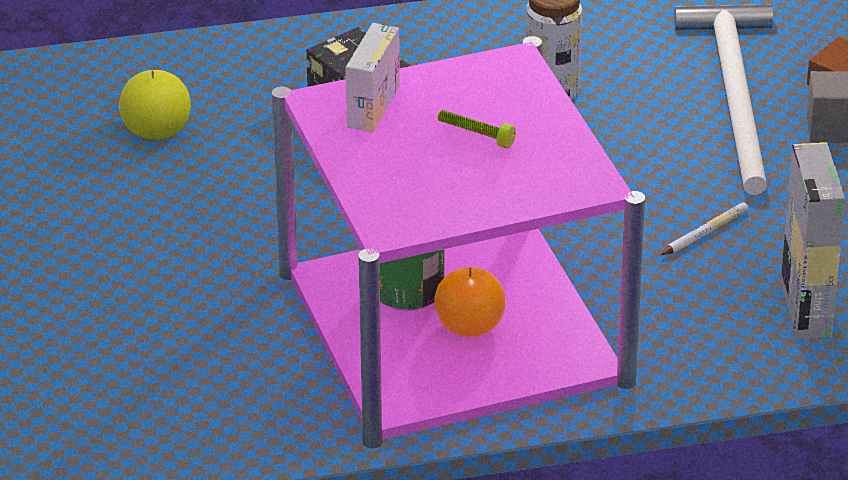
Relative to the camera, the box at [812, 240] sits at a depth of 3.07 metres.
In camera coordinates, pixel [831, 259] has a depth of 3.09 metres.
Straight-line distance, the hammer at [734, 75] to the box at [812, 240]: 0.44 metres.
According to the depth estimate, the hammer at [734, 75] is 3.47 metres from the camera.
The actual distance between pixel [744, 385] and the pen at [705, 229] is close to 0.24 metres.
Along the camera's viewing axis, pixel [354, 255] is 3.24 metres out.
